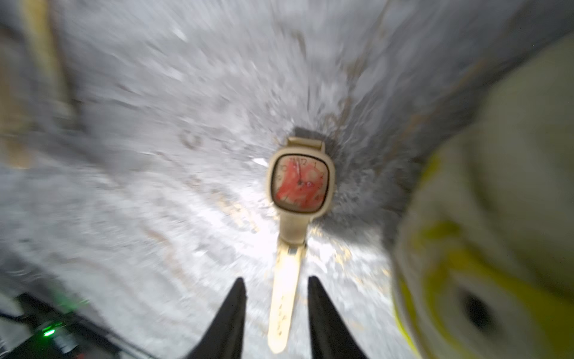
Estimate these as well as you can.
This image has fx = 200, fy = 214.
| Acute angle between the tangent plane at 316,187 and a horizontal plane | 11 deg |
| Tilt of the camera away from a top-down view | 25 deg |
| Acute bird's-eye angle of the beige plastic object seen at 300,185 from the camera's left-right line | 87 deg |
